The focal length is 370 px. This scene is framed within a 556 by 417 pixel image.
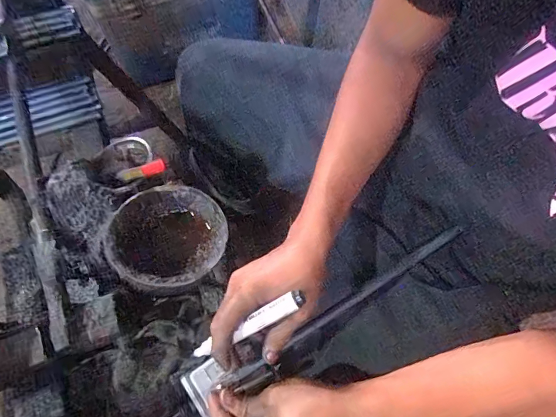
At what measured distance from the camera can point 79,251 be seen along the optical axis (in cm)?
38.3

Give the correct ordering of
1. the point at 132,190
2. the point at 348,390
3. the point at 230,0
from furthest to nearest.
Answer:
1. the point at 230,0
2. the point at 132,190
3. the point at 348,390

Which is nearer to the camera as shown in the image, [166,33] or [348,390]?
[348,390]

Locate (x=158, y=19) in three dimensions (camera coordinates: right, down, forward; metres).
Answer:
(-0.341, -0.540, 1.047)

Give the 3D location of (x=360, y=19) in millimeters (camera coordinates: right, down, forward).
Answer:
(201, -462, 896)

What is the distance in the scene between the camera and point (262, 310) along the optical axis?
33.9 cm

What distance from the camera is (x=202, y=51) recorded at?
0.64m

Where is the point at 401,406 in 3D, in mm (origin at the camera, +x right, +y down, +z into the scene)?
(105, 169, 313)

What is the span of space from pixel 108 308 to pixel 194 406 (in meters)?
0.14

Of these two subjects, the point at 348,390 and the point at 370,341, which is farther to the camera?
the point at 370,341

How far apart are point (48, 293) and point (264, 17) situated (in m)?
1.11

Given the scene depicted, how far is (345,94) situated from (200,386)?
0.34 metres

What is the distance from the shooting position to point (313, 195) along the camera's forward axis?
394 millimetres

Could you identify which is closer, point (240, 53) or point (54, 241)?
point (54, 241)

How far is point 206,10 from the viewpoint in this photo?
3.511ft

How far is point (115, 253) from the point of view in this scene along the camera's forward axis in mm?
381

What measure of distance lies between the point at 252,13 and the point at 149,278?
40.73 inches

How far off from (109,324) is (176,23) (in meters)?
0.97

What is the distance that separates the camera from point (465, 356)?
1.114 feet

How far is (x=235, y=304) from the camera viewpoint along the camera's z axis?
0.34m

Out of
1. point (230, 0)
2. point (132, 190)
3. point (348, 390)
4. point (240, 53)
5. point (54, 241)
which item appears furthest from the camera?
point (230, 0)

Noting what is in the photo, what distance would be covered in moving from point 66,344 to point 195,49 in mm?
502

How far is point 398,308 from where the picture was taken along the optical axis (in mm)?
396
